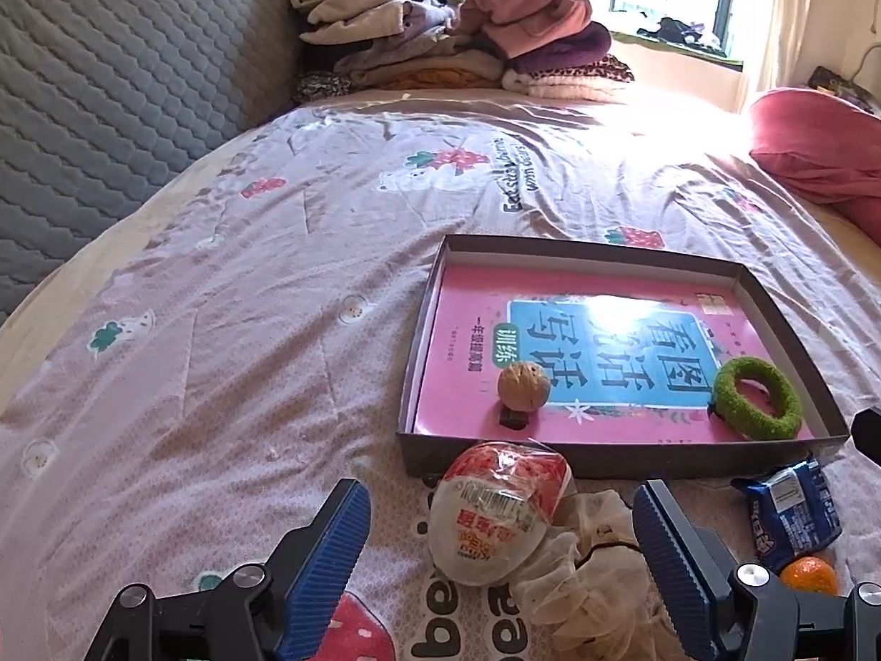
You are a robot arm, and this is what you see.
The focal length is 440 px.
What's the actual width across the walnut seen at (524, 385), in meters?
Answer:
Close to 0.033 meters.
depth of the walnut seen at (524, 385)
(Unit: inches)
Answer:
10.4 inches, roughly.
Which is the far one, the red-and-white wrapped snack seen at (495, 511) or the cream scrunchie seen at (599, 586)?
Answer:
The red-and-white wrapped snack lies farther out.
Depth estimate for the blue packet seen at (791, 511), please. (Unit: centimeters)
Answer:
About 20.5 centimeters.
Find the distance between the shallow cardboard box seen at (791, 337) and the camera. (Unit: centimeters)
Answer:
Close to 32.2 centimeters.
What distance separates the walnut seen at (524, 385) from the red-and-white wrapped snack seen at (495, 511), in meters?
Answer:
It comes to 0.100 meters.
